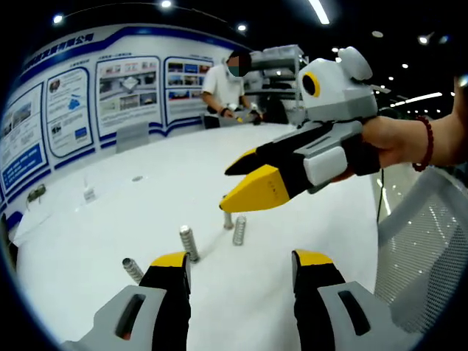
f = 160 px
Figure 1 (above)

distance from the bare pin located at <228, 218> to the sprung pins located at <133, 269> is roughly 6.1 in
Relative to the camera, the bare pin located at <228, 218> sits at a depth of 9.2 in.
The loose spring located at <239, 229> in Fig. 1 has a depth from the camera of 9.0 in.
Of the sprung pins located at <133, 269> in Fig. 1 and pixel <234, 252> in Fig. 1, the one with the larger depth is pixel <234, 252> in Fig. 1.
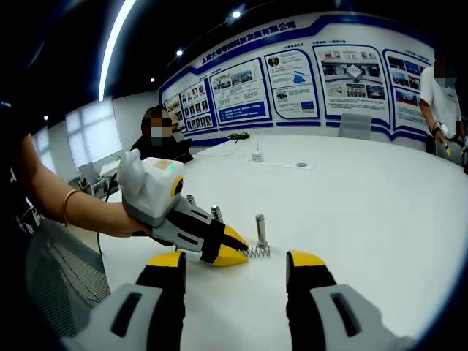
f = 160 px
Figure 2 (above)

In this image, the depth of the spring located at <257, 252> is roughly 8.1 in.
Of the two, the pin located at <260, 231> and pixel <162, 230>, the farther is the pin located at <260, 231>.
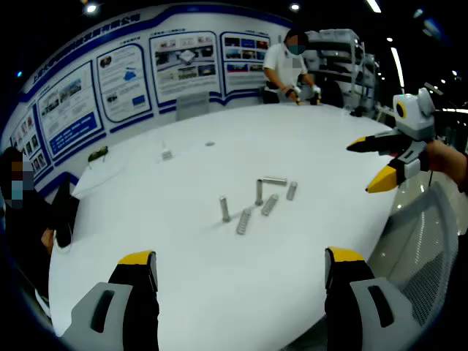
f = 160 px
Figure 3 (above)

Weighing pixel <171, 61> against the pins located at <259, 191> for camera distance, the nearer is the pins located at <259, 191>.
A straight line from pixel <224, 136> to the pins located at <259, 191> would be 16.5 in long.
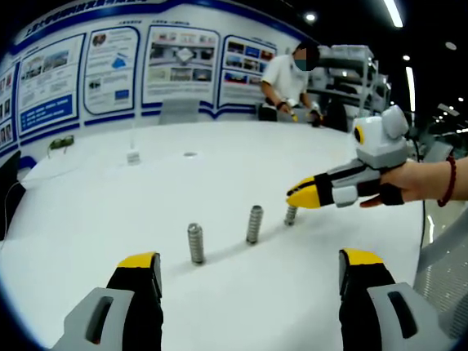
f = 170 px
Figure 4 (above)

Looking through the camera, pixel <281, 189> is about 14.0 in away.
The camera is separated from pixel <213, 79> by 80.1 in.
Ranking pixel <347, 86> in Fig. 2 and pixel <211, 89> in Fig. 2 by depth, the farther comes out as pixel <211, 89> in Fig. 2.
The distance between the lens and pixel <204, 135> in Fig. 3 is 26.5 in.
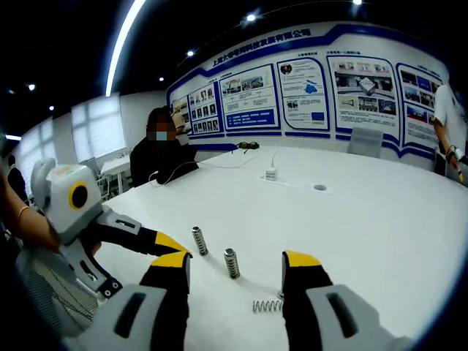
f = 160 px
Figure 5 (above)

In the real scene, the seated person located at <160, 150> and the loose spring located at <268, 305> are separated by 36.2 in, point to point.
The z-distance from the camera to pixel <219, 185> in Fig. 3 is 14.8 in.
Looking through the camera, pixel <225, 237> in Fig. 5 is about 11.3 in away.
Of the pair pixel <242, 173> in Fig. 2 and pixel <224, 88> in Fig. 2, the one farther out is pixel <224, 88> in Fig. 2.
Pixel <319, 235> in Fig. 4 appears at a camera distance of 9.1 in.
